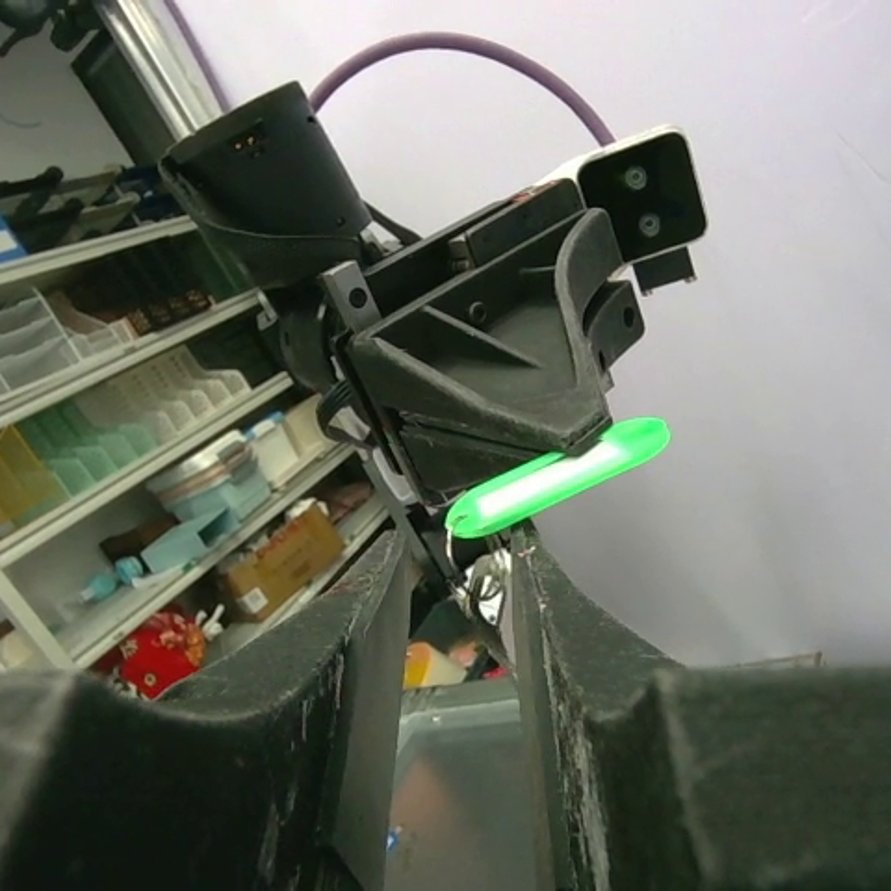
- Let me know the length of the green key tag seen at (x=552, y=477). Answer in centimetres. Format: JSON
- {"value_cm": 5}
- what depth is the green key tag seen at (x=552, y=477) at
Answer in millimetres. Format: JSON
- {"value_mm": 147}
